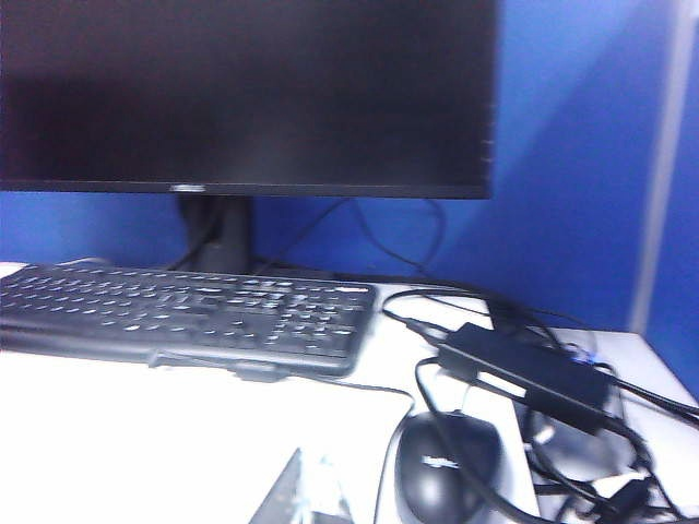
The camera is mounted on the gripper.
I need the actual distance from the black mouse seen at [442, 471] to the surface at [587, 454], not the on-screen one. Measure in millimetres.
around 203 millimetres
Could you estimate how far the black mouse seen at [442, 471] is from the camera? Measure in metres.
around 0.27 metres
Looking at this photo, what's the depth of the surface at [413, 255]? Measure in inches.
around 26 inches
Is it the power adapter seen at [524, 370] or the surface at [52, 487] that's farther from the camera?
the power adapter seen at [524, 370]
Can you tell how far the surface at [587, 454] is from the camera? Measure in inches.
around 16 inches
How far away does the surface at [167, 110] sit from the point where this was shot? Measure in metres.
around 0.50 metres
